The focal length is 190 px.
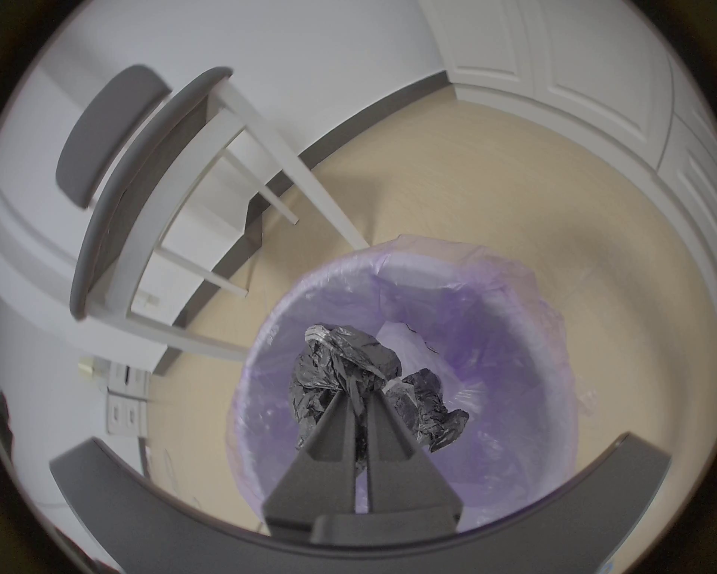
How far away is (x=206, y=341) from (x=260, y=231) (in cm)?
64.0

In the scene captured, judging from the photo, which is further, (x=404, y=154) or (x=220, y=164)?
(x=220, y=164)

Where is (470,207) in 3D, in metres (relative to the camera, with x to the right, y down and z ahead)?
(0.248, -0.175, 0.371)

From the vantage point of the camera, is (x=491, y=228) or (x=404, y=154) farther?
(x=404, y=154)

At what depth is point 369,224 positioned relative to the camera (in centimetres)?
49.4

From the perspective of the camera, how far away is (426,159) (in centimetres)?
49.8

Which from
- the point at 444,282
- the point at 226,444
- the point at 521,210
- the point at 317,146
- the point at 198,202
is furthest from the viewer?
the point at 317,146

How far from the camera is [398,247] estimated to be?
0.126m

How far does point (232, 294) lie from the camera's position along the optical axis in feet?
2.392

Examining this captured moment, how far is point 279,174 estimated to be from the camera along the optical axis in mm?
801

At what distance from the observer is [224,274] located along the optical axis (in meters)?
0.766

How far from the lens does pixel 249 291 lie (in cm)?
66.0

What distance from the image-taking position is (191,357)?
0.758 metres

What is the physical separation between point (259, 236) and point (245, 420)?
0.783 metres

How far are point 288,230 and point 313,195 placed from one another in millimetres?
432

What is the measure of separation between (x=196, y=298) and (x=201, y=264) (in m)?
0.240

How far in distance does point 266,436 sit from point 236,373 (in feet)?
1.728

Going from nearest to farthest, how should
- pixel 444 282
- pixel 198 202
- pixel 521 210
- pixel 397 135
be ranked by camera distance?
pixel 444 282 → pixel 521 210 → pixel 198 202 → pixel 397 135

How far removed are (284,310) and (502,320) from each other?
15.3 centimetres

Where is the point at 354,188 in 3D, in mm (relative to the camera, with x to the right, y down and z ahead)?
(-10, -326, 595)

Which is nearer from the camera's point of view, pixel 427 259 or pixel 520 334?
pixel 520 334

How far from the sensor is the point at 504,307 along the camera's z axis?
0.079 m

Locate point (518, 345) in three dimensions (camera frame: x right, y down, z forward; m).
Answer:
(0.078, 0.028, 0.075)
